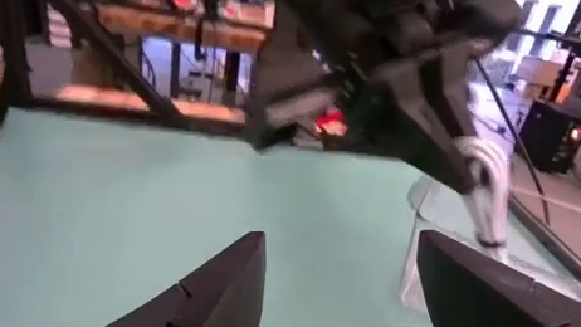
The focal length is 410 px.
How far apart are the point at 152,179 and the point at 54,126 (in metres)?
0.20

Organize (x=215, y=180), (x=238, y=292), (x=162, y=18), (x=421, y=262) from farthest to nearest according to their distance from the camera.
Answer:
1. (x=162, y=18)
2. (x=215, y=180)
3. (x=421, y=262)
4. (x=238, y=292)

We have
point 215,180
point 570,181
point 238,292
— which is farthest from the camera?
point 570,181

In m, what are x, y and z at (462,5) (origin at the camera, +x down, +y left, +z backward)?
(-0.087, -0.095, -0.225)

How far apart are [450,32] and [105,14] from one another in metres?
1.62

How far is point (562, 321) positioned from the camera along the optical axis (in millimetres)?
58

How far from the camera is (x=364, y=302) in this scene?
370 millimetres

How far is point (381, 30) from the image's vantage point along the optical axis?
21.3 cm

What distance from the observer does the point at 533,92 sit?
399.7 centimetres

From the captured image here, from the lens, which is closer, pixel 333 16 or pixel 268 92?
pixel 268 92

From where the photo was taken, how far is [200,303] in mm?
67

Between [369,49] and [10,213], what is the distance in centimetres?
38.5

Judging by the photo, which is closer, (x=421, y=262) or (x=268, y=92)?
(x=421, y=262)

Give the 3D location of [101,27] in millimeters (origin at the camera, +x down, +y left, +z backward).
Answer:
(-180, 249, -564)

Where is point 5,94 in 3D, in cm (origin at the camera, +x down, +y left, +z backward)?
(-9.1, 38.0, -57.1)

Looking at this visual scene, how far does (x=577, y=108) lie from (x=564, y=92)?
45.4 centimetres

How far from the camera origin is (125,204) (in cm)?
45.1

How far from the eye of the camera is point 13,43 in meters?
0.55

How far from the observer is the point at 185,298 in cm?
6.9

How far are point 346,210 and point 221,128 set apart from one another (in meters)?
0.26

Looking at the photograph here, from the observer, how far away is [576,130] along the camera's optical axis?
115.16 inches

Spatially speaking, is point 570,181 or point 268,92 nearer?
point 268,92

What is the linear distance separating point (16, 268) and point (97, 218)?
88mm
